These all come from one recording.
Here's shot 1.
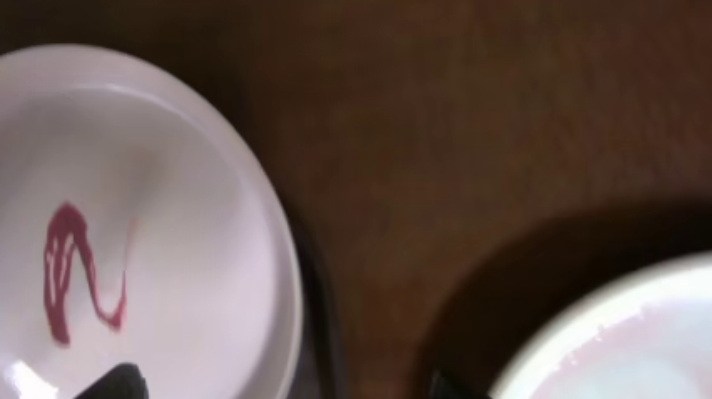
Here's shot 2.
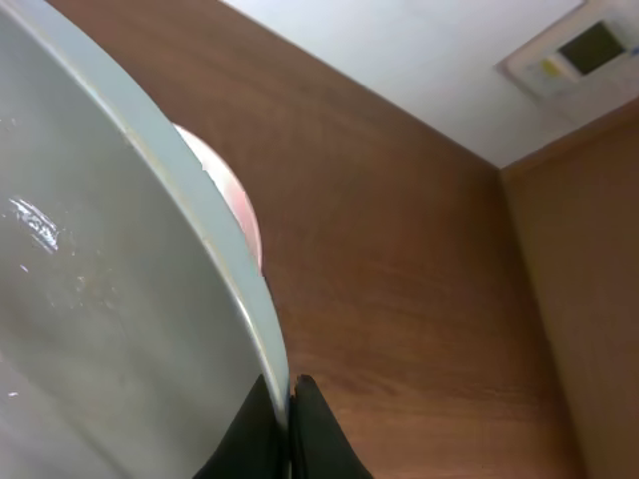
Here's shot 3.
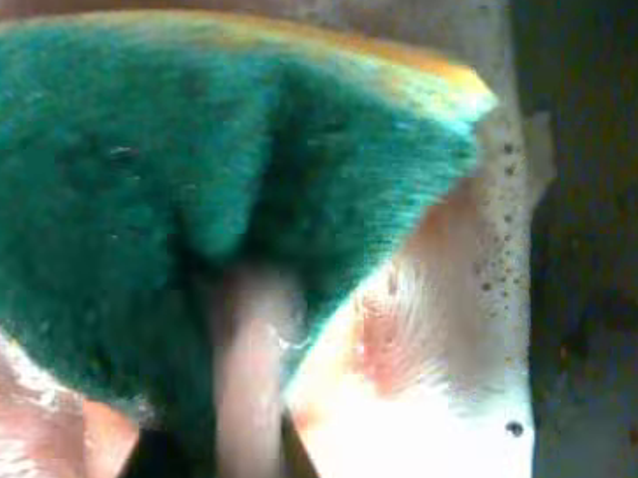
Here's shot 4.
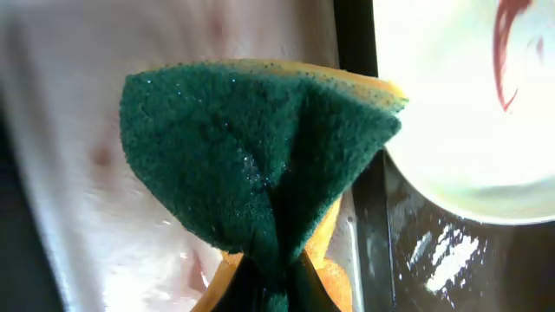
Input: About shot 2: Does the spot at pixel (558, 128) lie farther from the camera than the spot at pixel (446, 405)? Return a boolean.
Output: True
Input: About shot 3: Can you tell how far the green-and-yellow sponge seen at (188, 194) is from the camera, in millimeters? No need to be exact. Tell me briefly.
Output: Roughly 77 millimetres.
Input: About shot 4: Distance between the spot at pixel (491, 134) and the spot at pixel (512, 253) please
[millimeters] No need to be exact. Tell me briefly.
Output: About 82 millimetres, straight-line.
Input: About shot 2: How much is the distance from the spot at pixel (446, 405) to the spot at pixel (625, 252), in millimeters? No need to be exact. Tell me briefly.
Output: It's about 397 millimetres.
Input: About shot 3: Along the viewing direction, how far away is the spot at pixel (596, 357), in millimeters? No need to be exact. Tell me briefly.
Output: 89 millimetres or so.
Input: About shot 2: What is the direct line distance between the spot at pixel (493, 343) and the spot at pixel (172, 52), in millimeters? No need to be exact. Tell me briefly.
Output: They're about 517 millimetres apart.
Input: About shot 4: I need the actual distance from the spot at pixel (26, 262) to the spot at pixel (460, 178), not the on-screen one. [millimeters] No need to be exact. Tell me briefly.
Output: ~242 millimetres
